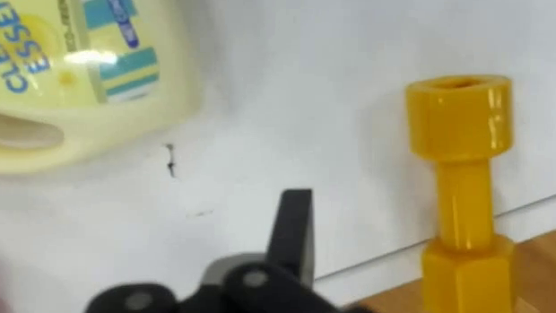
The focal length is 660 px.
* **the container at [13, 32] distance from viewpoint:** 6.2 inches
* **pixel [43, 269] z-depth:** 7.9 inches
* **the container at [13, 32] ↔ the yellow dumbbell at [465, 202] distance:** 4.7 inches
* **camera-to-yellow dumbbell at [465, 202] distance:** 7.0 inches
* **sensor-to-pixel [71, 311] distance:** 8.0 inches
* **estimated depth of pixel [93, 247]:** 7.8 inches
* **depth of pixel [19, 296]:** 7.9 inches
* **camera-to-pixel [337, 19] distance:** 7.3 inches
